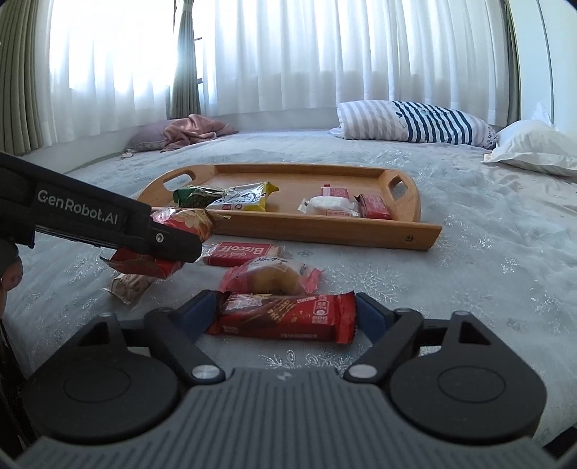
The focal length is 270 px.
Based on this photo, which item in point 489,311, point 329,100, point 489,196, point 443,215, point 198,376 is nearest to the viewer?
point 198,376

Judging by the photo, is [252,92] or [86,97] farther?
[252,92]

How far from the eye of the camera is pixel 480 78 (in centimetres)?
123.4

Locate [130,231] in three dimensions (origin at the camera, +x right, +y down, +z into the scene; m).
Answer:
(-0.065, 0.001, 0.100)

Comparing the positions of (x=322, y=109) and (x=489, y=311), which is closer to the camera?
(x=489, y=311)

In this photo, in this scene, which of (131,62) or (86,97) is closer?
(86,97)

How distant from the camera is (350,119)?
3.849 feet

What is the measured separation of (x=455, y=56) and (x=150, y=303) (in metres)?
1.994

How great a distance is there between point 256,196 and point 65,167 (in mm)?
1200

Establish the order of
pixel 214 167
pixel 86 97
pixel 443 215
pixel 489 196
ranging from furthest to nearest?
pixel 86 97 > pixel 214 167 > pixel 489 196 > pixel 443 215

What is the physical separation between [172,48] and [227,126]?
0.747 metres

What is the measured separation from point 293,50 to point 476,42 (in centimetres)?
128.9

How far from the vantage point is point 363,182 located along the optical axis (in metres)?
0.423

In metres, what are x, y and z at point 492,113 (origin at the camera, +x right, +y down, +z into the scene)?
(1.392, -0.789, 1.295)

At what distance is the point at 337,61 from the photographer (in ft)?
4.819

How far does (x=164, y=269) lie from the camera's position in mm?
150

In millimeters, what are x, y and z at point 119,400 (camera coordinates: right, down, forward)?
(-35, 36, 40)

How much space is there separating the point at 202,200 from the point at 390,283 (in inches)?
9.65

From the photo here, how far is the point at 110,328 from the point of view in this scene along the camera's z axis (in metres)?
0.070

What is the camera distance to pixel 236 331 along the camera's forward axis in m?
0.129

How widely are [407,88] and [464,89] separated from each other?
414 millimetres

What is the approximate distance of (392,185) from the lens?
379mm

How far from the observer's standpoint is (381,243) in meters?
0.239
